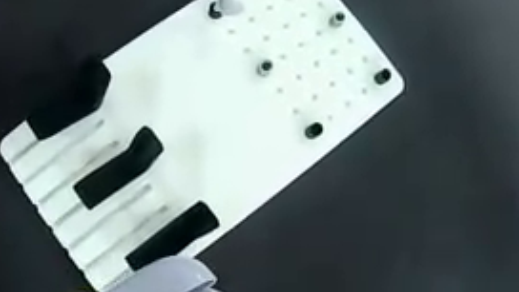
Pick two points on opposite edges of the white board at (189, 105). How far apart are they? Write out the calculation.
Actual span ≈ 15.7 cm
Opposite edges: (139, 39), (264, 203)
Apparent span = √((264 − 139)² + (203 − 39)²) = 206 px
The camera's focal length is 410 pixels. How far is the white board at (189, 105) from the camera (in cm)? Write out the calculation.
Distance = focal length × actual span / apparent span = 410 × 15.7 / 206 = 31.2 cm
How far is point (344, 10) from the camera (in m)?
0.306
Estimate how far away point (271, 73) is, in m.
0.298
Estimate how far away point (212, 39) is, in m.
0.294
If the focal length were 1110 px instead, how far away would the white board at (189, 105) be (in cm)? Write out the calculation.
Distance = focal length × actual span / apparent span = 1110 × 15.7 / 206 = 84.6 cm
